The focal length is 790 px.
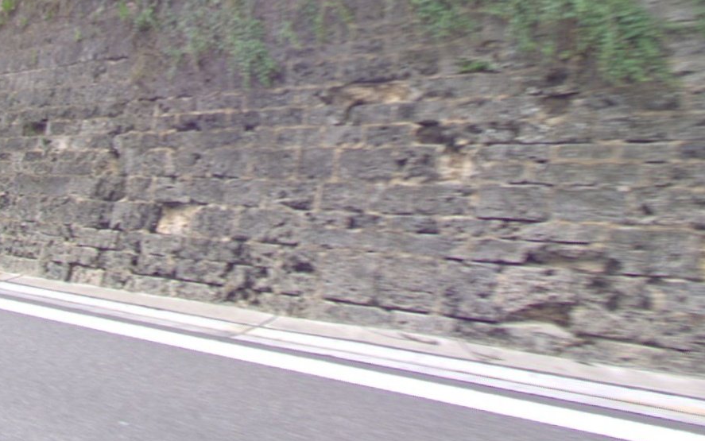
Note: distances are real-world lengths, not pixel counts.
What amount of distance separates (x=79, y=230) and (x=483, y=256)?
4772 millimetres

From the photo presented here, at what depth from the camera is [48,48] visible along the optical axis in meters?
9.81

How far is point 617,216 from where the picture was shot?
18.4 feet

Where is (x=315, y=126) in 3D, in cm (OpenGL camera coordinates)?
(-34, 82, -714)

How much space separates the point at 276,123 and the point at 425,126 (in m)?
1.54

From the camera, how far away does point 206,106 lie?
311 inches

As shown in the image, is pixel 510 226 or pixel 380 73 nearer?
pixel 510 226

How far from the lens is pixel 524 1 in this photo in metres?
6.21

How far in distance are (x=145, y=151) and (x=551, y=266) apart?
4.52 metres

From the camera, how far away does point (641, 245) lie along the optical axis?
5.54 metres

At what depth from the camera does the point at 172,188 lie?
8.02 metres

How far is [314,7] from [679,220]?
12.0 ft

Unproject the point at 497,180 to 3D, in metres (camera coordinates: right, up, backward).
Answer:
(1.06, 0.30, -6.10)

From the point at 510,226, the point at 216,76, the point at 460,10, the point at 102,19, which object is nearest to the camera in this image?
the point at 510,226

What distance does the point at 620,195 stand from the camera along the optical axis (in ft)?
18.5

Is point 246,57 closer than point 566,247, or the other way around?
point 566,247

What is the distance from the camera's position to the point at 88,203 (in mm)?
8745

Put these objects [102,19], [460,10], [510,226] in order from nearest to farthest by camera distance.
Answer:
1. [510,226]
2. [460,10]
3. [102,19]

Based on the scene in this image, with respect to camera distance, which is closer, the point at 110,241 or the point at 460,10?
the point at 460,10

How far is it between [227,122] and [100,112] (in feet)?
6.96

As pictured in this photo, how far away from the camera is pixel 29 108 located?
9.81 meters

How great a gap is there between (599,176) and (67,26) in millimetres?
6968

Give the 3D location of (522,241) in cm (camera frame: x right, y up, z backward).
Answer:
(120, -13, -593)
